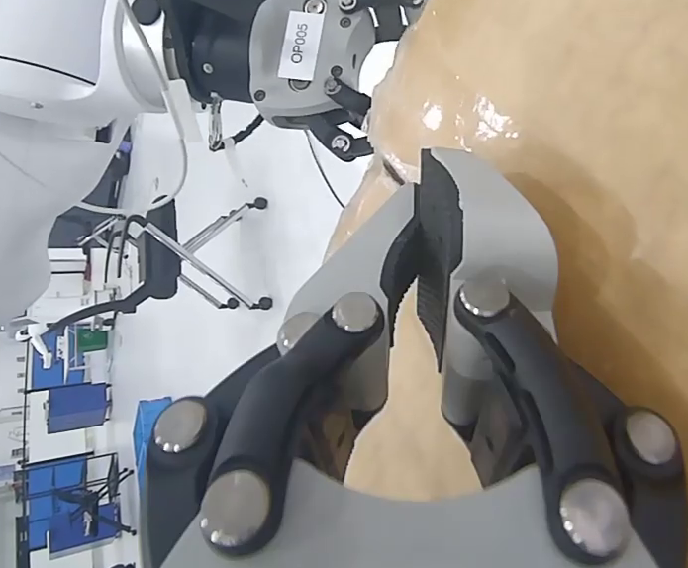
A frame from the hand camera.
Prompt: Which of the surface at (517, 263) and the white code sticker at pixel (299, 44) is the camera farther from?
Response: The farther one is the white code sticker at pixel (299, 44).

Prompt: Does the surface at (312, 77) appear deeper in the image than the surface at (481, 439)?
Response: Yep.

Prompt: quick q: the surface at (473, 526) under 1in from the cam?
Response: Nope.

Prompt: Which has the larger distance to the camera, the surface at (553, 136) or the surface at (143, 332)?
Response: The surface at (143, 332) is deeper.

Prompt: How far does the camera sit from the surface at (595, 349) (inches)?
Response: Roughly 3.8in.

Prompt: The surface at (473, 526) is how far from the white code sticker at pixel (299, 44) (inches)?
Response: It's about 8.8in.

Prompt: Can you measure the surface at (143, 332) to the surface at (553, 136) (inches)?
Response: I get 187.9in.

